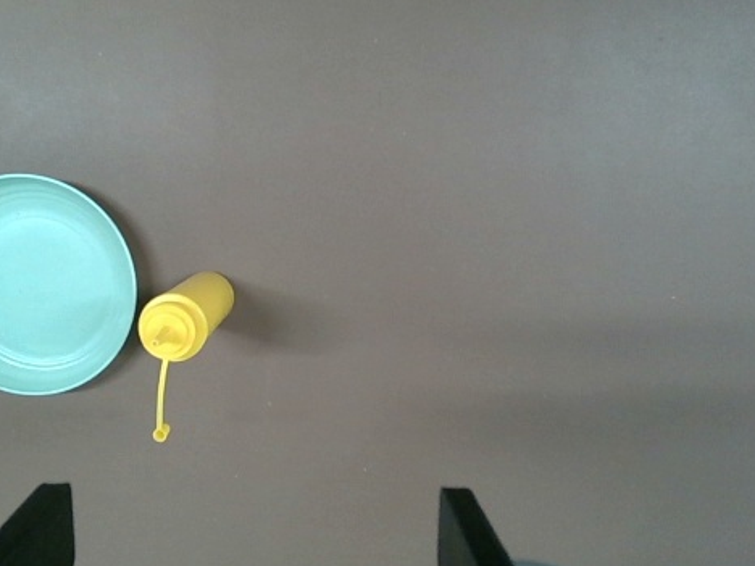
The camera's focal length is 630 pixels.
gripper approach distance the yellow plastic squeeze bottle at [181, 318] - 25.4 centimeters
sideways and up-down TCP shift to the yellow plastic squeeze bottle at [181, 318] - left by 6.7 centimeters / up by 0.1 centimeters
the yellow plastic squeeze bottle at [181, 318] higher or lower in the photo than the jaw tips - higher
